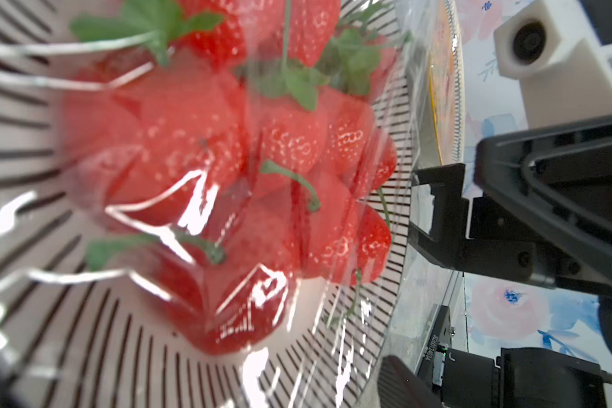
remaining stroke from the fingertips to the plastic wrap near <150, 110>: 6 millimeters
tool-frame planar end effector move to the plastic wrap near <150, 110>: left: 28 millimeters, then up: 72 millimeters
